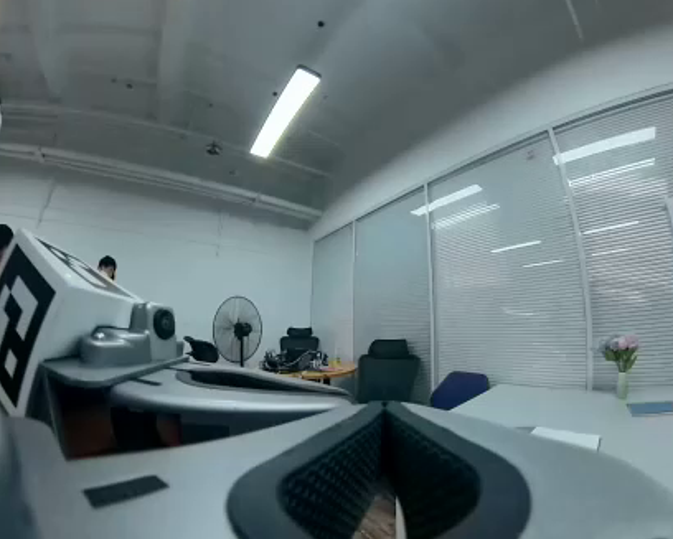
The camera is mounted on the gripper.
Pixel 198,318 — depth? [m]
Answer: ~3.130 m
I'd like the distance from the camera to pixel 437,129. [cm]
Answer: ~202.5 cm
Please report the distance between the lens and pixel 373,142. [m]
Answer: ~2.906 m
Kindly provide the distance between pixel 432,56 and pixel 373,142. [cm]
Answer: ~120.7 cm
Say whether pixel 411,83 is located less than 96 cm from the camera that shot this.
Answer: No
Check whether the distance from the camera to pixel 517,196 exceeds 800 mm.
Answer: Yes
